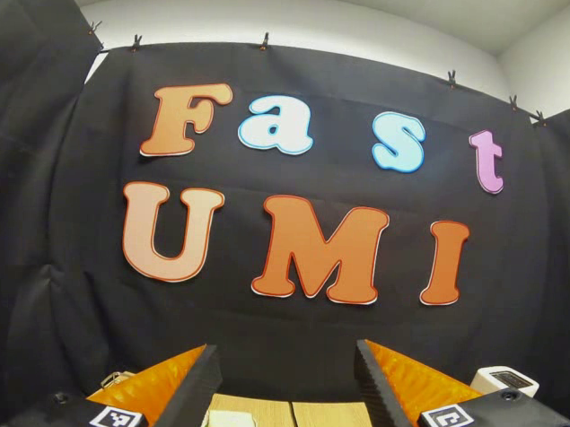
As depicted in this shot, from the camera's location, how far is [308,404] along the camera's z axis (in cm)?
61.9

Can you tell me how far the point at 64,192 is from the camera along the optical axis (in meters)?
0.666

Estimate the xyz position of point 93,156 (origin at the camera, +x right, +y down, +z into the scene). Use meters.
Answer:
(-0.607, -0.209, 0.751)

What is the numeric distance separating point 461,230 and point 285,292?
0.557m

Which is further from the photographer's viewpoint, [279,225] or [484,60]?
[484,60]

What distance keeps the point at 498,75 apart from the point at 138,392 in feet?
8.283

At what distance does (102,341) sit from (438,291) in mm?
1012

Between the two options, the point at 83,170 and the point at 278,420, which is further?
the point at 83,170

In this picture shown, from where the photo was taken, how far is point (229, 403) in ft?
1.899

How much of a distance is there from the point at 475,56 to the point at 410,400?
2.477 metres

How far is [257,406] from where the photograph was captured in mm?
580

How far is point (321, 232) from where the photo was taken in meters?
0.732

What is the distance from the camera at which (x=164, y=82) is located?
0.877 meters

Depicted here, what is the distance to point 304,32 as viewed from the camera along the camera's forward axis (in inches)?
60.00

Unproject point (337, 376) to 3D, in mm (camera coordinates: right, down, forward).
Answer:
(151, 516, 674)

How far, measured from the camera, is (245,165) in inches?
30.75

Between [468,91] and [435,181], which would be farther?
[468,91]

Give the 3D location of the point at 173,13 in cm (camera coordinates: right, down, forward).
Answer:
(-84.3, -175.7, 156.9)

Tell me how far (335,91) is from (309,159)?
0.324 meters

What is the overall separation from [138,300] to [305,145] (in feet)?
2.262

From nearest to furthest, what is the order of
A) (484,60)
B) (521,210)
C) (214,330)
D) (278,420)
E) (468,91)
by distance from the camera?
1. (278,420)
2. (214,330)
3. (521,210)
4. (468,91)
5. (484,60)

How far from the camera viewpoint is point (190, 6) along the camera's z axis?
158.7 centimetres

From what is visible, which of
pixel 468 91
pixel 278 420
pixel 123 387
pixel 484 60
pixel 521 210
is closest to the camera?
pixel 123 387
